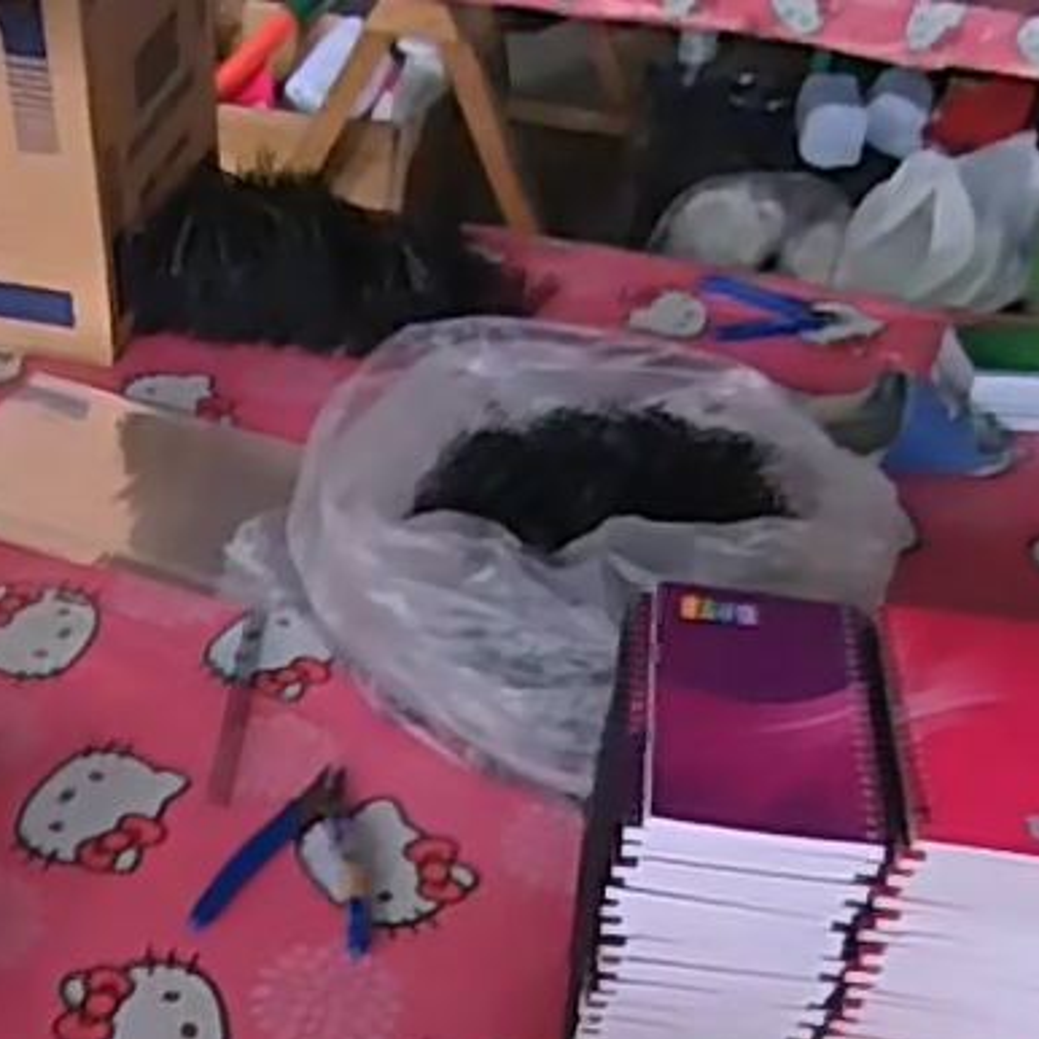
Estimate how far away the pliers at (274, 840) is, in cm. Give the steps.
Edge pixels: (345, 770), (346, 950)
Physical span parallel to the image plane ≈ 8.9 cm
Apparent span = √((346 - 345)² + (950 - 770)²) = 180 px
Focal length ≈ 1530 px
Depth = focal length × physical span / apparent span = 1530 × 8.9 / 180 = 75.7 cm
